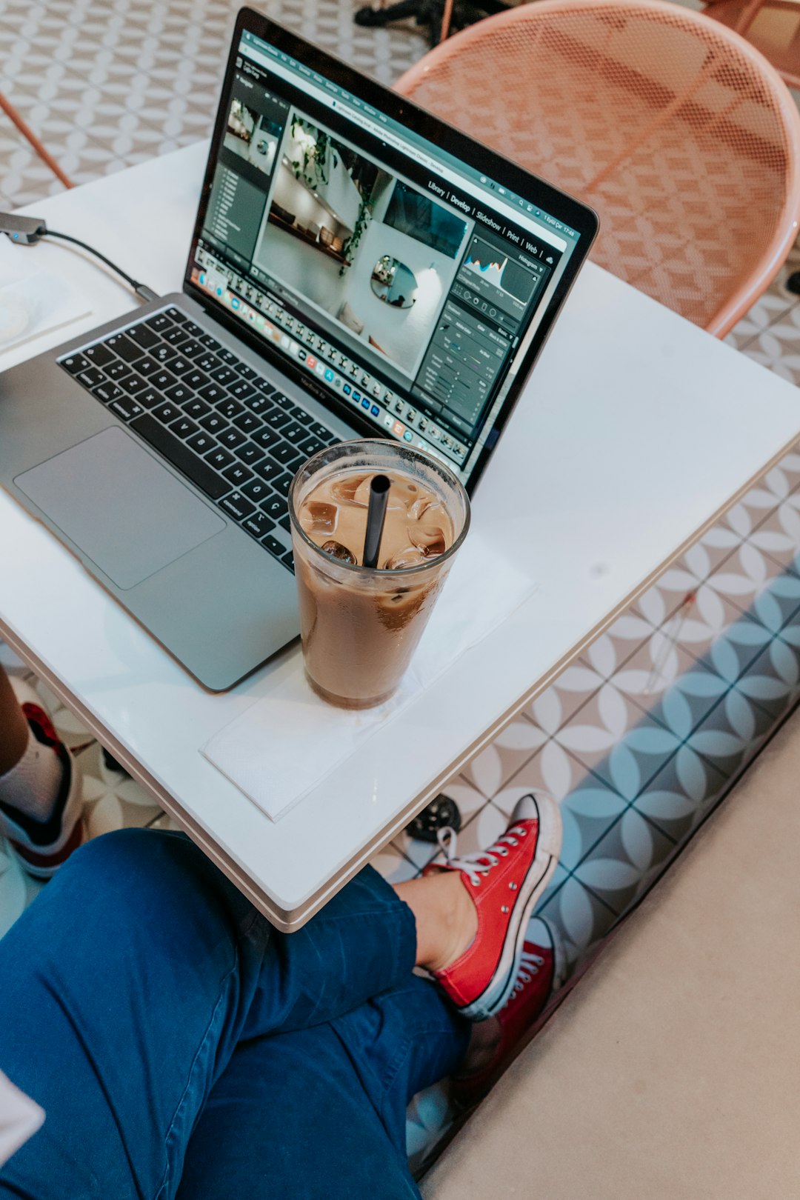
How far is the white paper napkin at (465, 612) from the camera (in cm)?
59.8
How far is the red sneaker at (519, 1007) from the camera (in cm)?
109.1
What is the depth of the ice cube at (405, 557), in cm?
54.1
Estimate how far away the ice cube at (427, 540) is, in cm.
54.6
